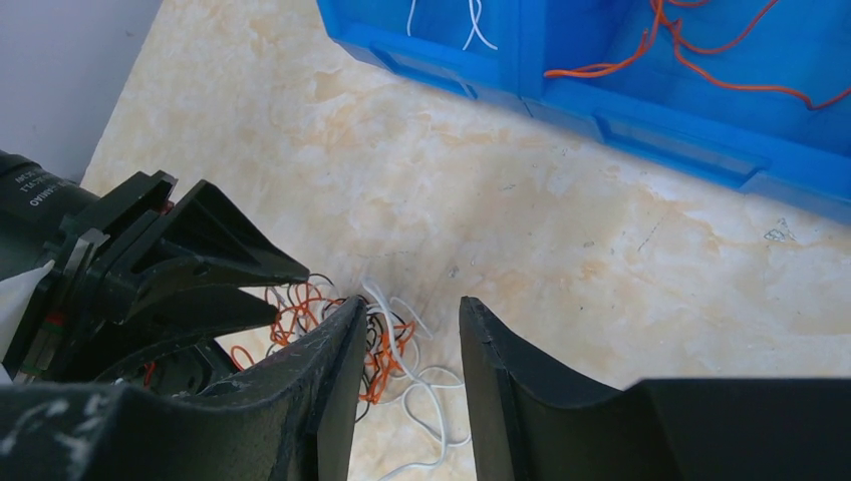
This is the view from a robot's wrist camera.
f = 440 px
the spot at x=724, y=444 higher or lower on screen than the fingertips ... lower
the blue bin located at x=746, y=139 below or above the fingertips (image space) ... above
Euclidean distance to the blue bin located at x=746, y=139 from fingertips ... 150 mm
